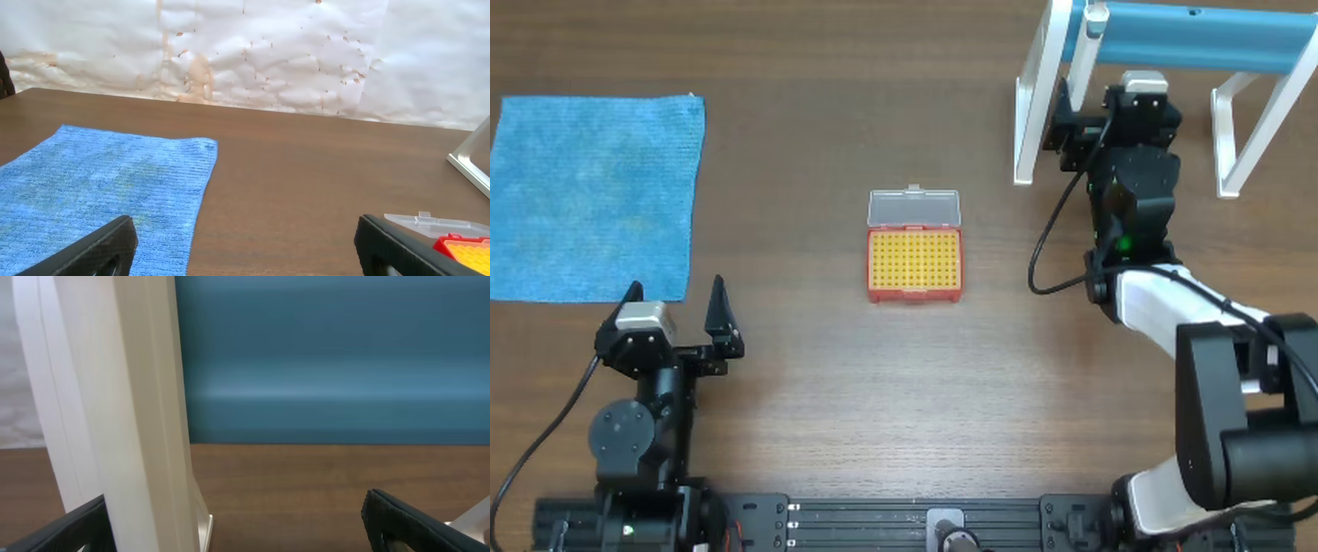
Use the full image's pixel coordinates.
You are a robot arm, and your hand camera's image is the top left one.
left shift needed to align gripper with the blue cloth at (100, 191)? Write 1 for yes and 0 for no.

1

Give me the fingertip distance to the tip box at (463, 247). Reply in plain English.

About 26.3 centimetres from the tip box at (463, 247).

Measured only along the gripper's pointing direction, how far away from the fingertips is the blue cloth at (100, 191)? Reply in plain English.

18.4 centimetres along the approach axis.

